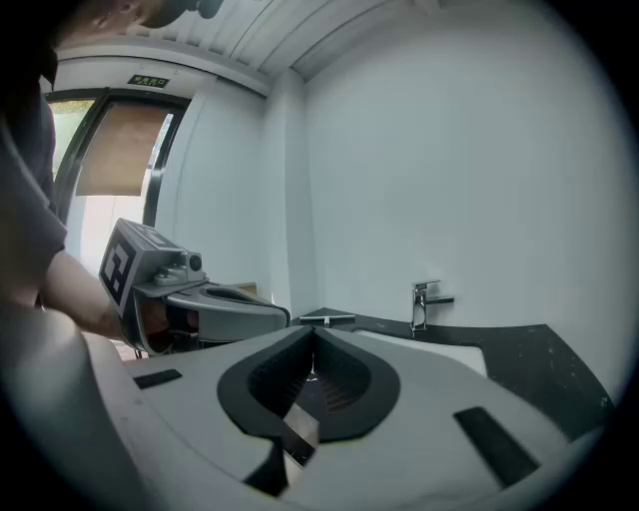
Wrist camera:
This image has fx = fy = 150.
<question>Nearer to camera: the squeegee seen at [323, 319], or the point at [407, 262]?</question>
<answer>The point at [407, 262] is the nearer one.</answer>
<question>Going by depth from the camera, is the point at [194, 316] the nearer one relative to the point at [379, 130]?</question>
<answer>yes</answer>
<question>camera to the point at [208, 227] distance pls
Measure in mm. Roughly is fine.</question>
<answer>Close to 753 millimetres.</answer>
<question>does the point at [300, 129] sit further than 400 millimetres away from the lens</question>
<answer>yes</answer>
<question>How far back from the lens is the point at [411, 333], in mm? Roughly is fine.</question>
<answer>Around 442 millimetres.</answer>
